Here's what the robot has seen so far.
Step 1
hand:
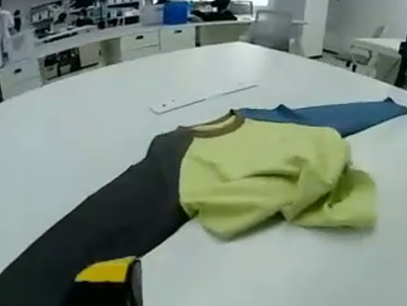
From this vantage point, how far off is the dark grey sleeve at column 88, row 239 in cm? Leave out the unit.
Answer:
28
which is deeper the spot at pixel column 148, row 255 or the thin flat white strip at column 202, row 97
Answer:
thin flat white strip at column 202, row 97
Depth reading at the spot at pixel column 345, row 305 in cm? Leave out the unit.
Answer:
19
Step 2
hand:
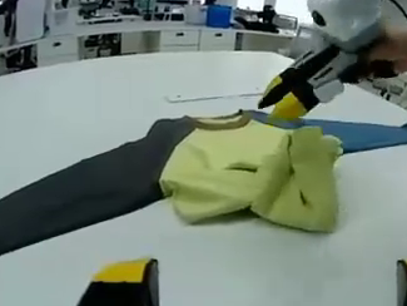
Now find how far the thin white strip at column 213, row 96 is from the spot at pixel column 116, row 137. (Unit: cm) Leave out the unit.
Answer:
28
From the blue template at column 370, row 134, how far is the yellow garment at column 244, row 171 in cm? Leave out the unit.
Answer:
35
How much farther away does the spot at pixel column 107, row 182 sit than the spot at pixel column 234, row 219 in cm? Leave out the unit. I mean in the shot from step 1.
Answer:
9
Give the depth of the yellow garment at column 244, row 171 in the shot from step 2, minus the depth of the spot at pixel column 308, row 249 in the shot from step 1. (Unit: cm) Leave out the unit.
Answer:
8
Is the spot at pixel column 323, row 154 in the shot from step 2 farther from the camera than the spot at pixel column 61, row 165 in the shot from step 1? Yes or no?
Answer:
no
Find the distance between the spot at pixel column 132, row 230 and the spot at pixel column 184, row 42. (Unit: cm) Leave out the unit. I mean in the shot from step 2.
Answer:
236
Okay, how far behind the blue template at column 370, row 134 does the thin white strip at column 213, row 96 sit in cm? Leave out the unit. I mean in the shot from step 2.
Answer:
14
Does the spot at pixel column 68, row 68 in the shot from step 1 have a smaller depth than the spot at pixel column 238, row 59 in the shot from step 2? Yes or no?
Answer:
no
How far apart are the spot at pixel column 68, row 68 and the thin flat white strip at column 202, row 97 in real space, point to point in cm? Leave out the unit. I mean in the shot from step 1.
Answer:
452
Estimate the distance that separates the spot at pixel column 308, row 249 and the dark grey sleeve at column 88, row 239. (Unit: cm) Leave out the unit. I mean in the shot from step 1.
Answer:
25
